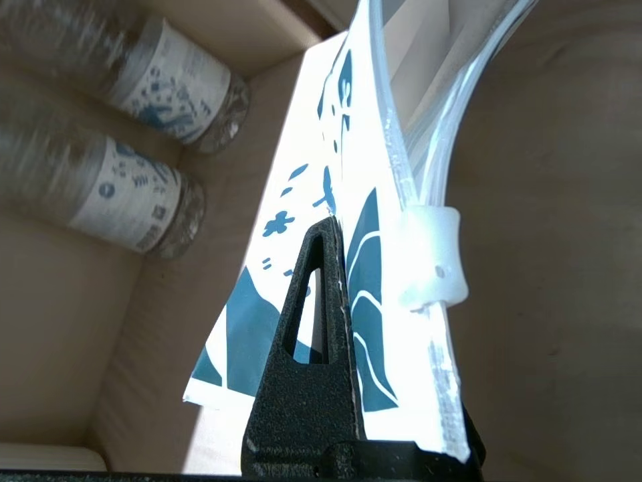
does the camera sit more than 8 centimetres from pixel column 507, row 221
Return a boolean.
true
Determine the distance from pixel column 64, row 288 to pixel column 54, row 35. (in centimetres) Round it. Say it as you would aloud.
eighteen centimetres
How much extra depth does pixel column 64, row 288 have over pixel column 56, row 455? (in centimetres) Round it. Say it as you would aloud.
six centimetres
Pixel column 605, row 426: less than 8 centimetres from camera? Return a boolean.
false
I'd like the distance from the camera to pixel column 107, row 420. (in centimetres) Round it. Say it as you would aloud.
thirty-two centimetres
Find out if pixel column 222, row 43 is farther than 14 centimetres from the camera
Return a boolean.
true
